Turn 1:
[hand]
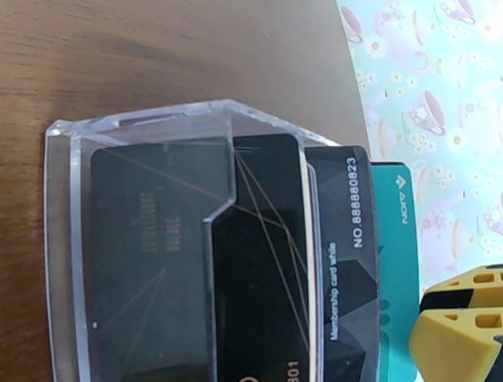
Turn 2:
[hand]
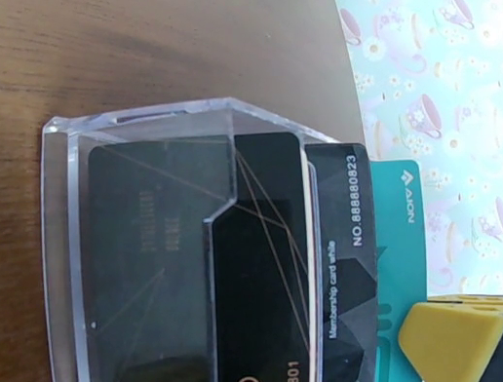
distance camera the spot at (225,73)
About 19.0 cm from the camera.
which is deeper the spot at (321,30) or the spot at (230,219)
That would be the spot at (321,30).
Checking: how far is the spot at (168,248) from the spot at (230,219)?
Best guess: 1.5 cm.
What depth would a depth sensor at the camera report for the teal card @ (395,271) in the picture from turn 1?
That's 14.3 cm.
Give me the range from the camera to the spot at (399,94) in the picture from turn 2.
Looks like 57.3 cm.
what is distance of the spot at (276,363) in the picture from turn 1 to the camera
Somewhere near 8.8 cm.
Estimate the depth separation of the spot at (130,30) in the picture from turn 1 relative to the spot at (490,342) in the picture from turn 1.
Close to 3.5 cm.
